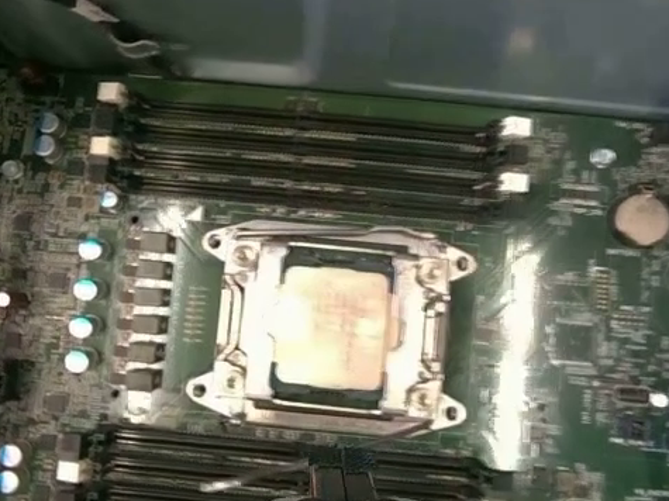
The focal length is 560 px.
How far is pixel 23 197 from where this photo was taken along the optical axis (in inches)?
8.37

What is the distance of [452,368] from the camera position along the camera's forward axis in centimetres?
21.4

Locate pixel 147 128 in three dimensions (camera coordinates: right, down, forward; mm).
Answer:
(-73, -47, 213)

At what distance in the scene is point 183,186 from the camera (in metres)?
0.214

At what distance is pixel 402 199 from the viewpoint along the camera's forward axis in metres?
0.217

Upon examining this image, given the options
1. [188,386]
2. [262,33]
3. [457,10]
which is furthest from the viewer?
[188,386]

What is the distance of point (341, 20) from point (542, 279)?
0.402 ft

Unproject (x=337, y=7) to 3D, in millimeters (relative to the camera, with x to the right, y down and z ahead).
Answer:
(1, -71, 164)

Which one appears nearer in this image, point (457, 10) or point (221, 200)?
point (457, 10)

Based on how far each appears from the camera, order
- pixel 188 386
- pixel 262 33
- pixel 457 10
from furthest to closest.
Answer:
1. pixel 188 386
2. pixel 262 33
3. pixel 457 10

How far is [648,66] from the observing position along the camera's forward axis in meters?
0.185

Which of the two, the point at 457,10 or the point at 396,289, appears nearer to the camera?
the point at 457,10

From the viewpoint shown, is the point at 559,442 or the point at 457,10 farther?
the point at 559,442

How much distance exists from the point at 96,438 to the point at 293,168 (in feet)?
0.402

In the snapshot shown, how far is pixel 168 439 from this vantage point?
0.666ft

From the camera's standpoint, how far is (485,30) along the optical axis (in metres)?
0.171

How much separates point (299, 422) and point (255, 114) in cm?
12.0

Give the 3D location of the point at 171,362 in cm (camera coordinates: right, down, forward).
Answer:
(-6.2, 4.3, 20.9)

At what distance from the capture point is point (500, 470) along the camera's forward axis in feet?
0.674

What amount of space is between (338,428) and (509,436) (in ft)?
0.212

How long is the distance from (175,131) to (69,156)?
44mm

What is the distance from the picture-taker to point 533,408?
0.214 m

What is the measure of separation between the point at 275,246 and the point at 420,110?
0.257 feet
